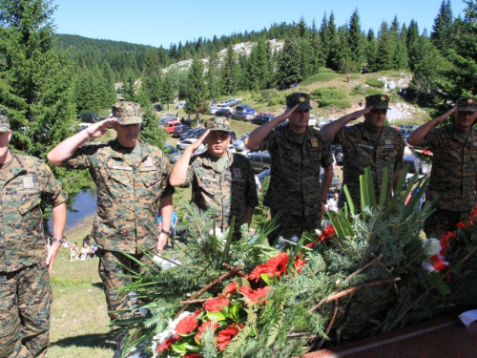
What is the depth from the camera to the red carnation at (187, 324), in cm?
169.2
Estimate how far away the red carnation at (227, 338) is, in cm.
158.2
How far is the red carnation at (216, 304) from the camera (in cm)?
171.1
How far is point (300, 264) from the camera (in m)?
1.93
